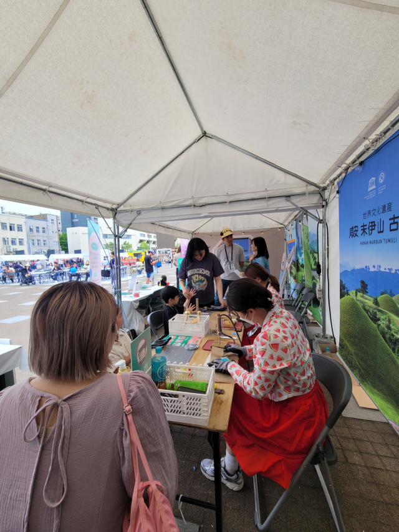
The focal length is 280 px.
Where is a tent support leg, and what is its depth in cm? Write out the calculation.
Position in the image: (324, 270)
Endpoints: (324, 192), (324, 337)
Span in pixels = 337 − 192 = 145 px
True span ≈ 208.0 cm
Depth = focal length × true span ÷ span in pixels = 280 × 208.0 ÷ 145 = 401.7 cm
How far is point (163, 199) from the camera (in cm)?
446.8
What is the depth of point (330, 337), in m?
4.15
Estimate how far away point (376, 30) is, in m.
1.69
